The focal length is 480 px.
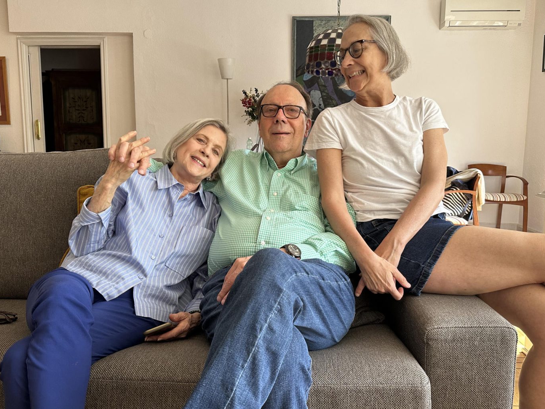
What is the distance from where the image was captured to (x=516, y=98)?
538 cm

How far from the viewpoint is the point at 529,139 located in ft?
17.4

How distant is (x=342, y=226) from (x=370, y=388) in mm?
515

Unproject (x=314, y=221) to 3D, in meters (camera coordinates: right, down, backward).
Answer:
(0.14, 0.06, -1.61)

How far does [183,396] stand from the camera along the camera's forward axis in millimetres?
1189

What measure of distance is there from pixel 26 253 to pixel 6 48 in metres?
4.74

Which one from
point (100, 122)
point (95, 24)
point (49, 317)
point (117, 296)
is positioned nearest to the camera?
point (49, 317)

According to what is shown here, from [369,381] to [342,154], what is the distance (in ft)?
2.59

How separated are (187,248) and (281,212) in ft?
1.10

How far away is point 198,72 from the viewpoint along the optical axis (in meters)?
5.43

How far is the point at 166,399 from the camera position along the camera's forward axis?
1191 mm

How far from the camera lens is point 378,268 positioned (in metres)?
1.39

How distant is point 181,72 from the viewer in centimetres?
544

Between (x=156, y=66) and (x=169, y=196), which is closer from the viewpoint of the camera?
(x=169, y=196)

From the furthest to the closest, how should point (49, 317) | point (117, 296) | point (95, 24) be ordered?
point (95, 24) → point (117, 296) → point (49, 317)

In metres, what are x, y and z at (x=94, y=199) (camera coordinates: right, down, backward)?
(-0.54, -0.01, -1.46)

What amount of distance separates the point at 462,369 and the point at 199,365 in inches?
26.2

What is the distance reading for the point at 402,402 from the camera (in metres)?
1.15

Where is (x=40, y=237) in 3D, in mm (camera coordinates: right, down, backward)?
(-830, 119, -1714)

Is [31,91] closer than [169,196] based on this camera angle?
No

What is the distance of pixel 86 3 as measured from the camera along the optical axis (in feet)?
17.3

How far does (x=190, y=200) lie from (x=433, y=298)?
0.86 metres
